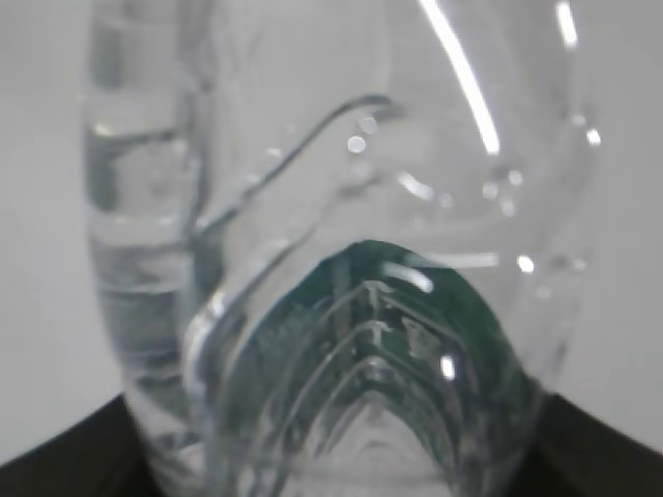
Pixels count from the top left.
How much distance lies between the spot at (36,320) and the spot at (627,238), point to point? Give it in metres. Leave out the unit. 0.451
depth check: the spot at (9,390) beyond the spot at (639,396)? Yes or no? yes
What depth does the camera see the spot at (75,24) at? Give it in metres. Leave out the unit. 0.418
